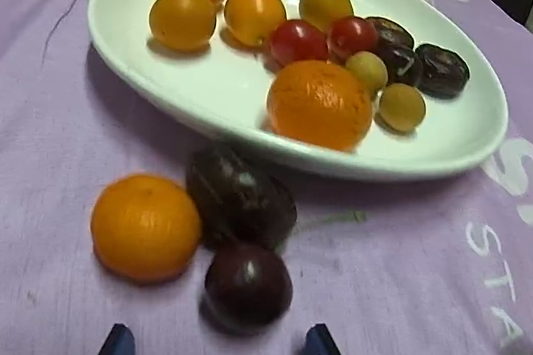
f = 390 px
Prompt: Calling sorted(objects, key=lambda o: o.y) on pixel coordinates with y pointing down, which is first, the dark fruit at 238,196 or the dark cherry at 248,288?
Response: the dark fruit

Prompt: If I poke the white plate at 155,62 on its left side, will it slide toward the centre of the photo?
Response: yes

